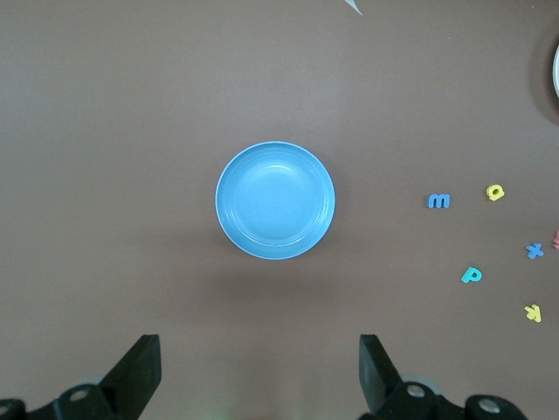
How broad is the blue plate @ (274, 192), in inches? The blue plate @ (274, 192) is approximately 7.7 inches in width.
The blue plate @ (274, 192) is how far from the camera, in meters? The z-distance from the camera to the blue plate @ (274, 192) is 0.572 meters.
